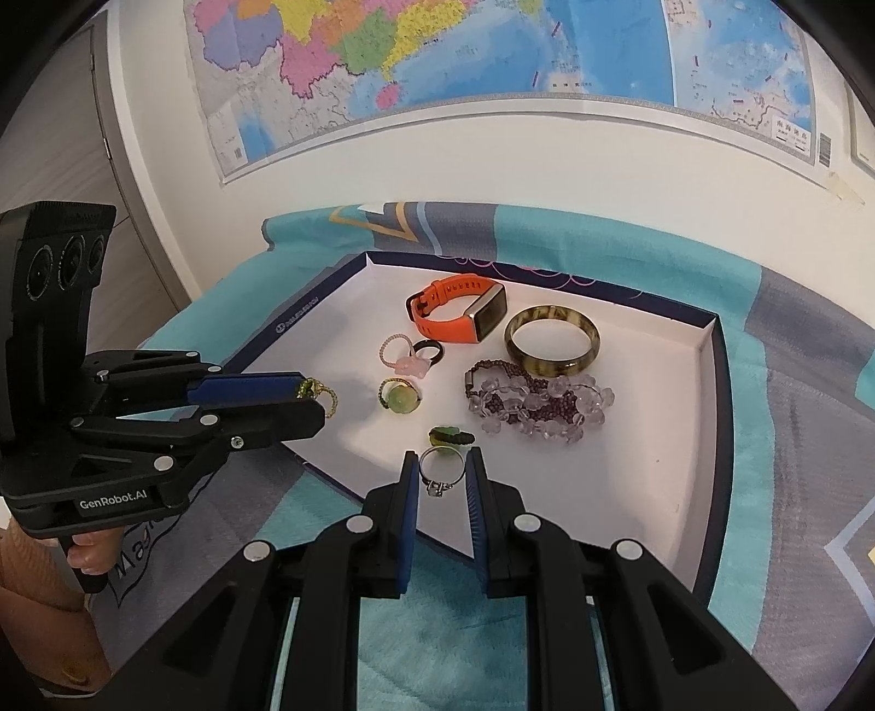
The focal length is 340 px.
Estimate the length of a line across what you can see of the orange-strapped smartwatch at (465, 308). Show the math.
Actual size ≈ 6.9 cm
Edges: (407, 308), (506, 308)
Size in the image = 506 − 407 = 99 px
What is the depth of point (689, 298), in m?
0.22
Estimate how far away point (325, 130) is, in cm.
32.7
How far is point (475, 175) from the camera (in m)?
0.29
